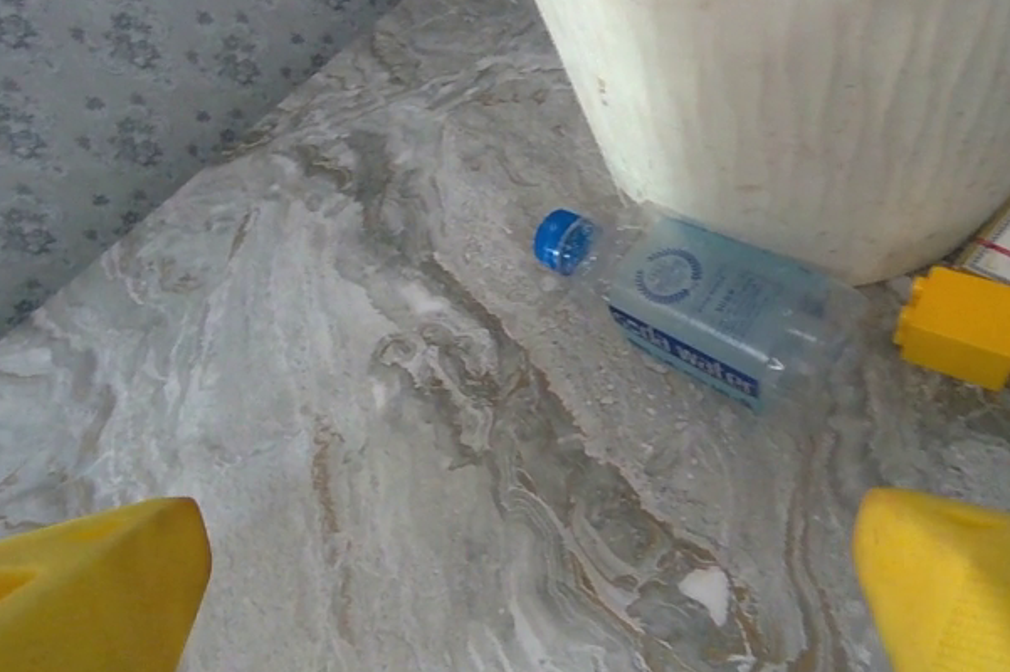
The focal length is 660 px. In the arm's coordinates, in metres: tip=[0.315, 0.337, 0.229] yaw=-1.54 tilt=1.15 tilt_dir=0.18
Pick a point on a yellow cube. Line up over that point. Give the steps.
Yellow cube: pixel (965, 323)
Where the gripper would land: below the picture
Offset right in the picture ~ 0.129 m
Offset up in the picture ~ 0.117 m
Picture right, in the arm's axes = (cos(yaw), sin(yaw)) = (cos(-1.54), sin(-1.54)) = (0.031, -1.000)
Picture up, in the arm's axes = (-sin(yaw), cos(yaw)) = (1.000, 0.031)
Move = offset right * picture right + offset up * picture up = 0.129 * (0.031, -1.000) + 0.117 * (1.000, 0.031) = (0.121, -0.125) m
Target = tip + move = (0.315, 0.337) + (0.121, -0.125) = (0.436, 0.212) m
Distance to move = sqrt(0.121**2 + (-0.125)**2) = 0.174 m
Lined up to begin with (within 0.02 m)? 0.174 >= 0.02, so no
